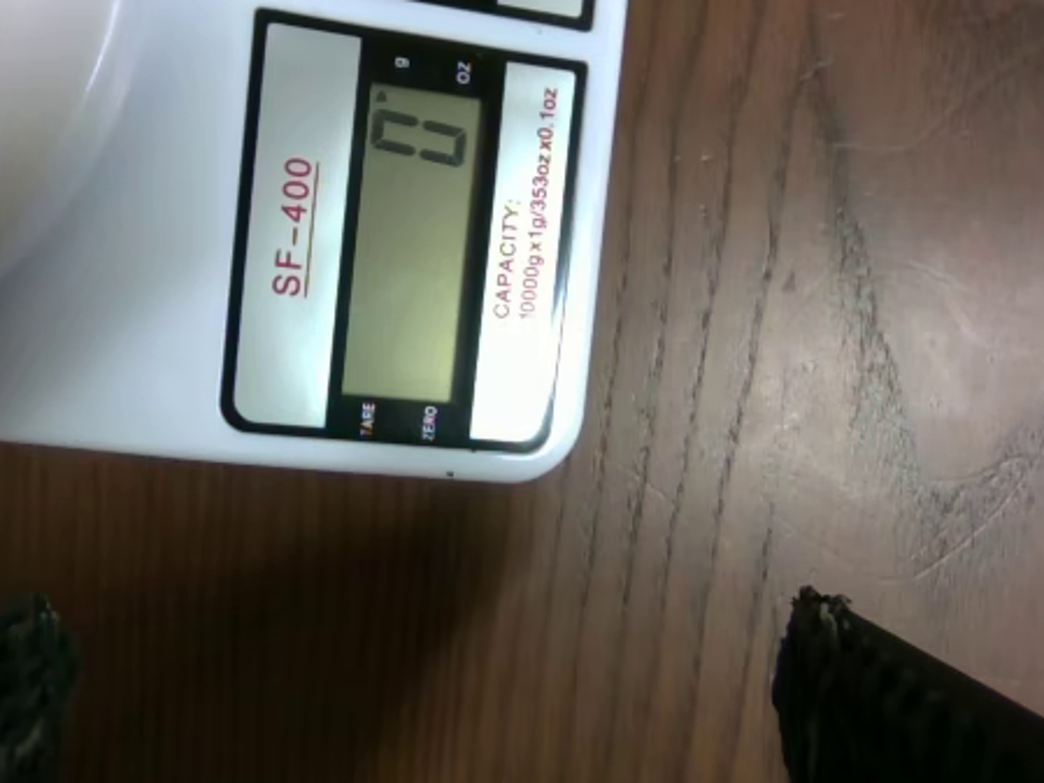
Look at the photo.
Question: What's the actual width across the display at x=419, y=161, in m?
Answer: about 0.019 m

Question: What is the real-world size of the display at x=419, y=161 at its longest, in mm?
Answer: about 52 mm

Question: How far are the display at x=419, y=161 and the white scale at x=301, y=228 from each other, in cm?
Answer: about 2.3 cm

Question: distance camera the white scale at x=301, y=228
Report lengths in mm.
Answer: about 124 mm

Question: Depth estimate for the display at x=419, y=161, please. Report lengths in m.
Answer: about 0.127 m

